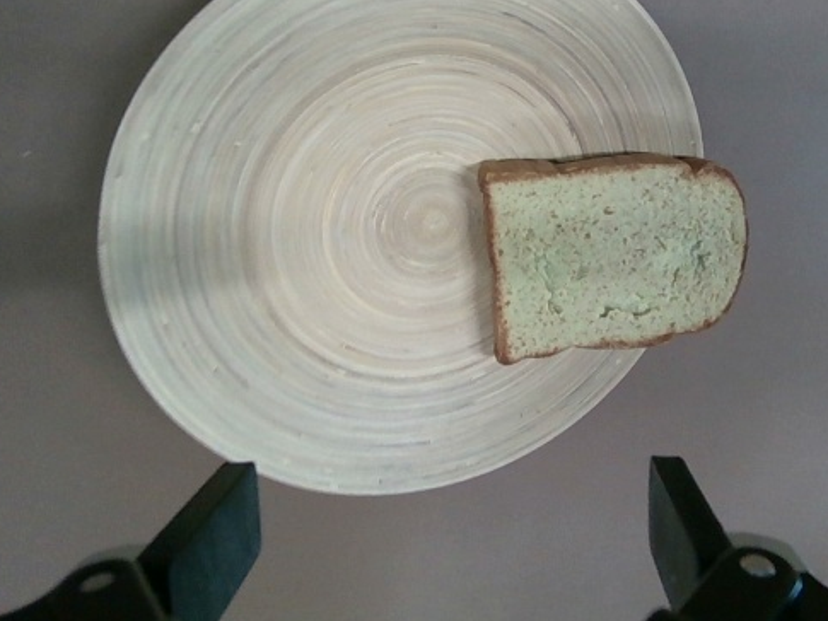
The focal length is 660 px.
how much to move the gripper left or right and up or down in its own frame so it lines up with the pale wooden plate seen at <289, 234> left by 9.3 cm; up by 4.2 cm
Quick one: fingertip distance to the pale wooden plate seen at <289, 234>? 19.4 cm
